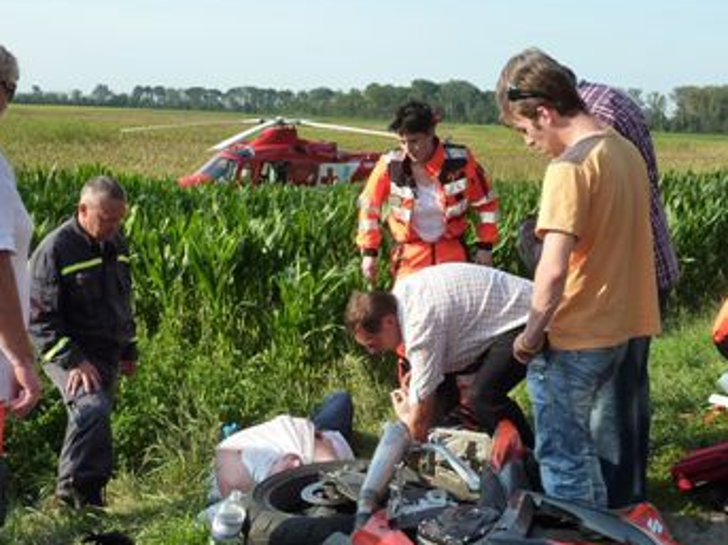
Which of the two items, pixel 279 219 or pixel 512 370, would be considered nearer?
pixel 512 370

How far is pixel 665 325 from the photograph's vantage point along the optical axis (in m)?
10.4

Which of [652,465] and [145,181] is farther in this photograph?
[145,181]

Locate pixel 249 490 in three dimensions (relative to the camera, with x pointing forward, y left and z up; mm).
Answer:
(4854, 535, -1023)

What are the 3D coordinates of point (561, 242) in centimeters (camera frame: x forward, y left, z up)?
(382, -72, 11)

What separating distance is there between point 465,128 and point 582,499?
238 ft

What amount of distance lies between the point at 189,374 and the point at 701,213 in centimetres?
736

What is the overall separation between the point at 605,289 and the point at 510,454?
2.81ft

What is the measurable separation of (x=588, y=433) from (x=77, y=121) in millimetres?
56925

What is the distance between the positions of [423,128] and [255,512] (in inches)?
107

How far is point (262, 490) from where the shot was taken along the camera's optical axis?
4.57 m

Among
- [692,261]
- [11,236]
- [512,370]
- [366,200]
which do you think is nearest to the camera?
[11,236]

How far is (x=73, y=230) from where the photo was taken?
17.9 ft

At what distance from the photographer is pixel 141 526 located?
16.3ft

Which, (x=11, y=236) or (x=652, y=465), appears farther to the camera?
(x=652, y=465)

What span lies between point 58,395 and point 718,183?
1228cm

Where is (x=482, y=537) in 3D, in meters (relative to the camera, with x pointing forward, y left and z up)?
(3.28, -0.38, -0.85)

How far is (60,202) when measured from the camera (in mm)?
12146

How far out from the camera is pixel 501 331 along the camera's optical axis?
4.70 meters

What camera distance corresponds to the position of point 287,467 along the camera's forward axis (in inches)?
198

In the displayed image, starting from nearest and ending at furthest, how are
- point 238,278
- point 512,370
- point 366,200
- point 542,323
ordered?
point 542,323
point 512,370
point 366,200
point 238,278

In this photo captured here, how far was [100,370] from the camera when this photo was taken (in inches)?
223

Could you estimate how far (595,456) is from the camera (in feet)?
13.8
